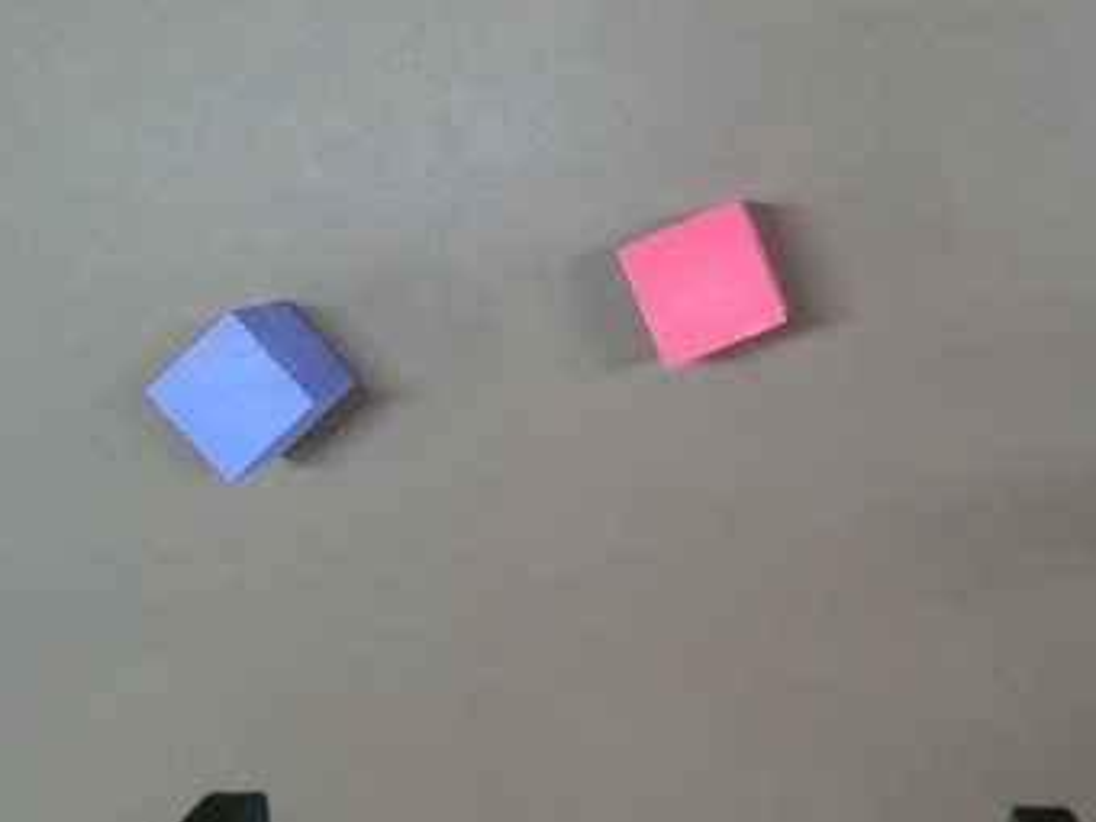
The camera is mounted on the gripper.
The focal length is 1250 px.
Am I right that the light blue cube at (246, 391) is wider than 10 cm?
A. No B. Yes
A
Quick one: depth of the light blue cube at (246, 391)?
A. 123.8 cm B. 27.8 cm C. 58.7 cm
C
